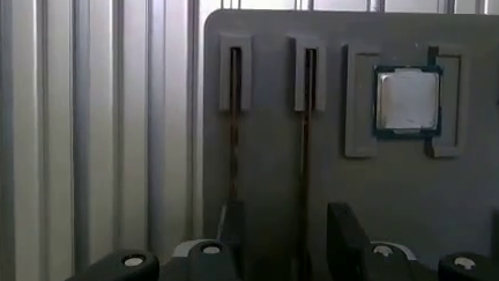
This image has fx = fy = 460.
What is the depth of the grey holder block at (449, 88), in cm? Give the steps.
True size ≈ 5.8 cm
Opposite edges: (448, 156), (450, 45)
Apparent size = sqrt((450 - 448)^2 + (156 - 45)^2) = 111 px
Distance = focal length * true size / apparent size = 460 * 5.8 / 111 = 24.0 cm
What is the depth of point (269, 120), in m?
0.24
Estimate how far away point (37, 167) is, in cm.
24.5
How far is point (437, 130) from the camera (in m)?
0.24
